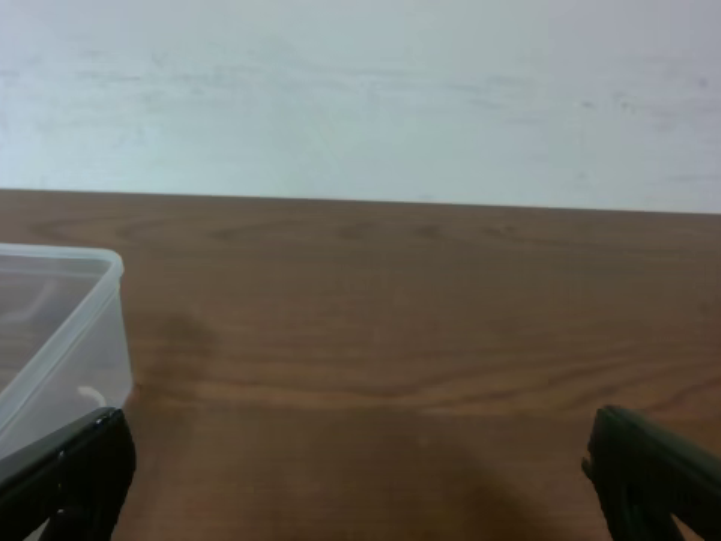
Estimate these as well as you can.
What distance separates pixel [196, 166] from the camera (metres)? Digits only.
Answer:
0.581
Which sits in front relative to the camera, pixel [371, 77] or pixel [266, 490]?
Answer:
pixel [266, 490]
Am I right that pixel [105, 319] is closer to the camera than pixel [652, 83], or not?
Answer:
yes
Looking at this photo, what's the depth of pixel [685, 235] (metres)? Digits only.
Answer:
0.571
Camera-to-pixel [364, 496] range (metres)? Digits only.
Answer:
0.267
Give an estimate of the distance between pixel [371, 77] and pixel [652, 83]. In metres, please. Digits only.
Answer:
0.307
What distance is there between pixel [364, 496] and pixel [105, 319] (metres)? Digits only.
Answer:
0.175
